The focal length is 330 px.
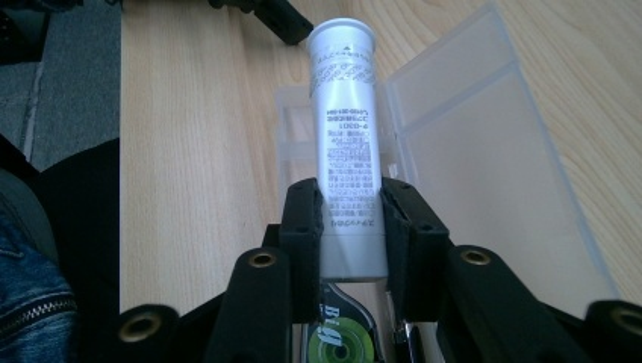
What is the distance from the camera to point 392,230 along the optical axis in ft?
0.280

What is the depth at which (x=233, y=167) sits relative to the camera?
208 mm

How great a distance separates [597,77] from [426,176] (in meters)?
0.165

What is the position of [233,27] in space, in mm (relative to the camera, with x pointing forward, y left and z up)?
(258, 68, 121)

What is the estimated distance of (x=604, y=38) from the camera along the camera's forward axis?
0.834ft

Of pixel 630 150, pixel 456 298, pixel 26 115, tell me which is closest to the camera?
pixel 456 298

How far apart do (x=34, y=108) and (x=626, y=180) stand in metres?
1.371

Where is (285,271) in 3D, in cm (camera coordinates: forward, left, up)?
(6.6, 0.7, -1.8)

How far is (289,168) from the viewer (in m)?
0.208

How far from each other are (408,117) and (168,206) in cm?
15.6

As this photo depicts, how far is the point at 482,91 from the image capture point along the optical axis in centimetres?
15.9

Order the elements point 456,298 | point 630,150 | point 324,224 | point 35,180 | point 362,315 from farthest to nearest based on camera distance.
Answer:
1. point 35,180
2. point 630,150
3. point 362,315
4. point 324,224
5. point 456,298

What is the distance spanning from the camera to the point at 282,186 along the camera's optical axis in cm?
20.2

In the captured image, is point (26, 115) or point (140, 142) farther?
point (26, 115)

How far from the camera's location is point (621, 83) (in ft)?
0.776

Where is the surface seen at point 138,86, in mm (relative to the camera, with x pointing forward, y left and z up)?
(235, 130, 68)

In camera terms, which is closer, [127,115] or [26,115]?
[127,115]

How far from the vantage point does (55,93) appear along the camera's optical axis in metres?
1.043

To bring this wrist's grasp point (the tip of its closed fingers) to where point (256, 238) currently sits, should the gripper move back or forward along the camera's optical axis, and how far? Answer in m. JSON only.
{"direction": "forward", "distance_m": 0.078}

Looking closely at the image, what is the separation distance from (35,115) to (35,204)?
3.307ft

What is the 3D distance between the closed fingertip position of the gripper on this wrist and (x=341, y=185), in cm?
1.7

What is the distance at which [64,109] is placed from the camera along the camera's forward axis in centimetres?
101.6

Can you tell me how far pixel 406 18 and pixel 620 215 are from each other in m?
0.199

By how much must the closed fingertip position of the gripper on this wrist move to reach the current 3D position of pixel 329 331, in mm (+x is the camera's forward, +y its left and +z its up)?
(43, 5, -65)

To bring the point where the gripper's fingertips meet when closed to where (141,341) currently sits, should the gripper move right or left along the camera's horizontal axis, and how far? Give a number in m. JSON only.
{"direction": "left", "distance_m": 0.038}

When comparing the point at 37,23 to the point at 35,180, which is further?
the point at 37,23

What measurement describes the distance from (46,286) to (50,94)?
3.714 ft
